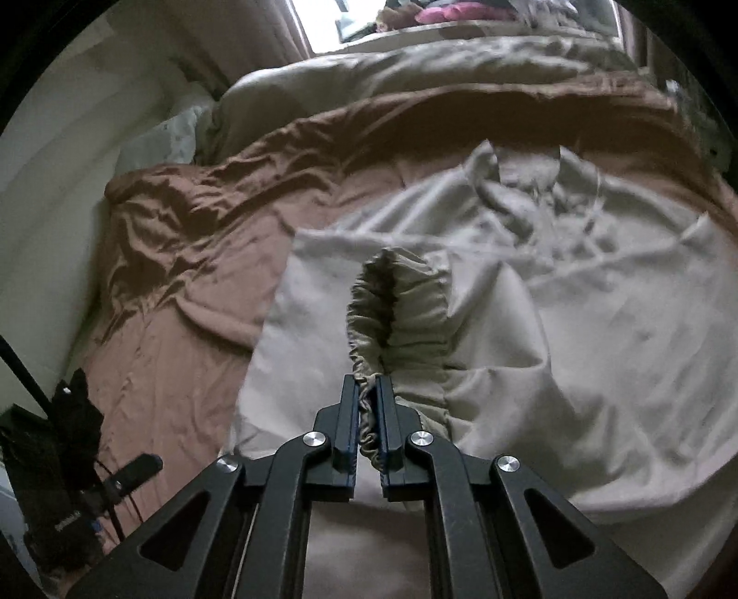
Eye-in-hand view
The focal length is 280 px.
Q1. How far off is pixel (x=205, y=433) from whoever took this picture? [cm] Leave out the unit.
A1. 28.2

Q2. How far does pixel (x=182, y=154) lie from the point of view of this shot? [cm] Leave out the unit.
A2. 68.3

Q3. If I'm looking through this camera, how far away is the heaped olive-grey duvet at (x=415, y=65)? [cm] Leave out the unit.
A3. 52.0

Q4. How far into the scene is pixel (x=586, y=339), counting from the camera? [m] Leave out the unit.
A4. 0.211

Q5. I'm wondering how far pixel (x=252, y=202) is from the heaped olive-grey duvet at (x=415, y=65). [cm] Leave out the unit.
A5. 52.6

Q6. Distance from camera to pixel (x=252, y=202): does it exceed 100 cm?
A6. no

